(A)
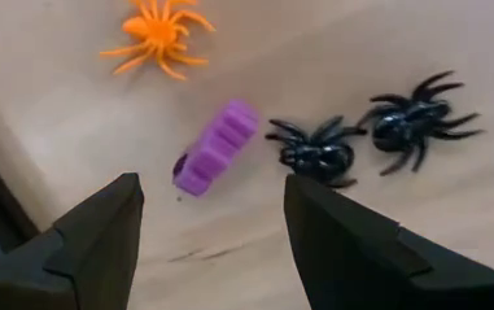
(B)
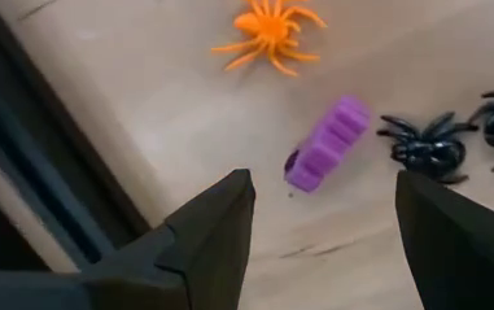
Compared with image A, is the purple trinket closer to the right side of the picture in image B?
Yes.
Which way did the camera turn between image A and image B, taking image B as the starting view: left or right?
Right.
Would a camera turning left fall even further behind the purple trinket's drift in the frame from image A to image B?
Yes.
